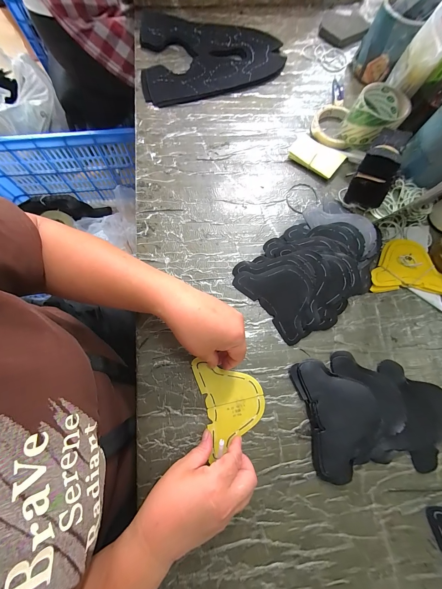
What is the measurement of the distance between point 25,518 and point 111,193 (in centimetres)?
89.6

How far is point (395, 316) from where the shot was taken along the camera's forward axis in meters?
0.37

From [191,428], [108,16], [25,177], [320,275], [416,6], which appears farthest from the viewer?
[25,177]

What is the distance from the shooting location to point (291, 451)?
31.4 cm

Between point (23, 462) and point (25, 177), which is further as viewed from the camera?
point (25, 177)

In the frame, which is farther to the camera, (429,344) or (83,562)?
(429,344)

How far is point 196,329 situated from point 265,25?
724 mm

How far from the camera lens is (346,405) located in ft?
1.04

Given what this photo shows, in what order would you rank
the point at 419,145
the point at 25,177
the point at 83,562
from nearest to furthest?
the point at 83,562 → the point at 419,145 → the point at 25,177

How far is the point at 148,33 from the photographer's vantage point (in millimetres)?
487

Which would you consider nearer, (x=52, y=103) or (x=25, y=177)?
(x=25, y=177)

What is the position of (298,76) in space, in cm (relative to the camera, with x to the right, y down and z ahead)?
(16.8, -47.4, 50.6)

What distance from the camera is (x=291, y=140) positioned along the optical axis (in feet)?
1.49

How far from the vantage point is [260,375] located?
33.9cm

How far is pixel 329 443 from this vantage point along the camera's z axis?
0.30 m

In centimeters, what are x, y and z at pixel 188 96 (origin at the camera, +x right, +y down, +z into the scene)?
(-6.5, -39.3, 46.3)

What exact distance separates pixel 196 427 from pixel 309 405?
0.16 metres

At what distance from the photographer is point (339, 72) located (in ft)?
1.67

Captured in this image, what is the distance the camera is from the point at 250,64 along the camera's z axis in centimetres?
48.9

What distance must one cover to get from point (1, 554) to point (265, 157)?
0.56 meters

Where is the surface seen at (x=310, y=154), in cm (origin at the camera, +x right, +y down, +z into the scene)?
(16.6, -25.9, 43.2)

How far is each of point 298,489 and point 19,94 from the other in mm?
1568

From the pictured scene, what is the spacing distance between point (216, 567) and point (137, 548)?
12.5cm
